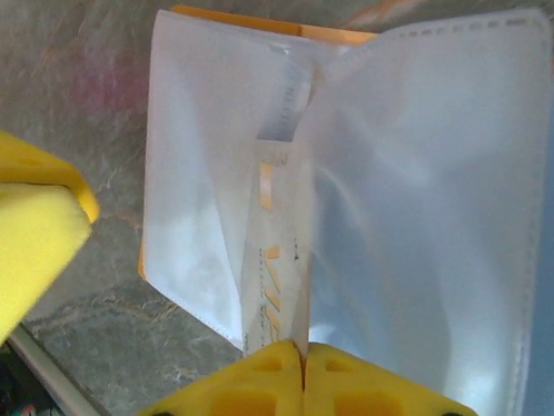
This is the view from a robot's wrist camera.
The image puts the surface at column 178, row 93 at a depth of 6 in.
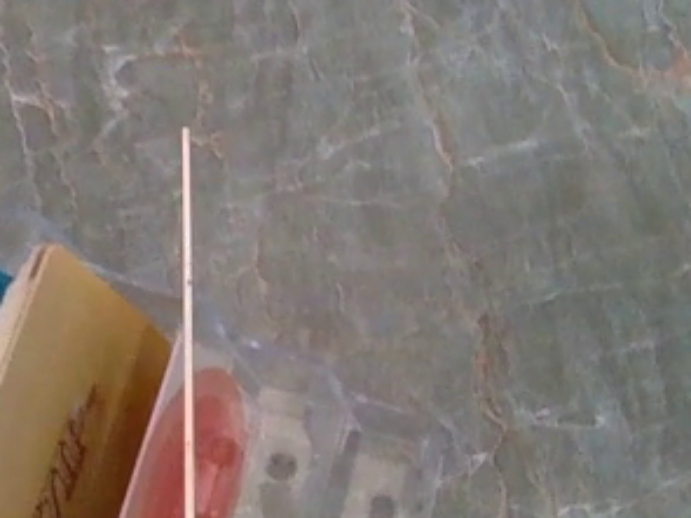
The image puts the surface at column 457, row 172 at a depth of 11 in.
